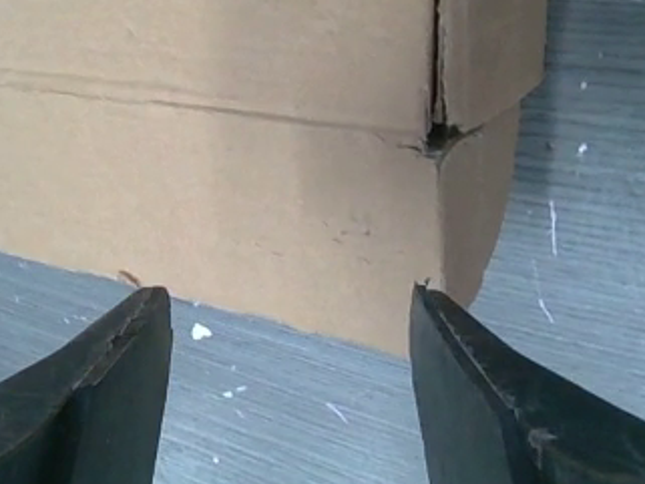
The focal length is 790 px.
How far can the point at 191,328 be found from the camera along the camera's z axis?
1.056 feet

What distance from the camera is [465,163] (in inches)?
6.68

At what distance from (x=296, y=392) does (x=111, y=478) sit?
8.00 inches

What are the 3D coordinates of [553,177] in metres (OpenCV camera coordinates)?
(0.064, -0.018, 0.221)

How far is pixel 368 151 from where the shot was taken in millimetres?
167

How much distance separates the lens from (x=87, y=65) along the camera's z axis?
7.97 inches

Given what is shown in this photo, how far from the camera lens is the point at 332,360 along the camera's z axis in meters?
0.289

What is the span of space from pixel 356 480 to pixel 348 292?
14.1cm

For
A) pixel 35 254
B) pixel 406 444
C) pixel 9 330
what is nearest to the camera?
pixel 35 254

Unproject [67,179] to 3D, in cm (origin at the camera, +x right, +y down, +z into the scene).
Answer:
(-7.3, -1.8, 22.3)

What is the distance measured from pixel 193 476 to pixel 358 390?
0.370 feet

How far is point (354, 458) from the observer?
0.989ft

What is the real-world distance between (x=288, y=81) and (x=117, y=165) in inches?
2.49

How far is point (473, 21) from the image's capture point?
15.3cm

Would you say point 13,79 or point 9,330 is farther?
point 9,330

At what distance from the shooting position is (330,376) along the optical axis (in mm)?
292

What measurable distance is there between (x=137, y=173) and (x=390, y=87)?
80 millimetres

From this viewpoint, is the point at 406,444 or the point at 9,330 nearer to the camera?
the point at 406,444

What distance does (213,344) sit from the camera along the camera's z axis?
31.9cm

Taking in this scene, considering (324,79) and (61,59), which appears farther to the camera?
(61,59)

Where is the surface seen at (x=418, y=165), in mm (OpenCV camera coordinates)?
(20, -16, 162)

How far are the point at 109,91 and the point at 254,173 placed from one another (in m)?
0.047

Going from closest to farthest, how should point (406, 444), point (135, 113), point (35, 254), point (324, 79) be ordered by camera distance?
point (324, 79), point (135, 113), point (35, 254), point (406, 444)
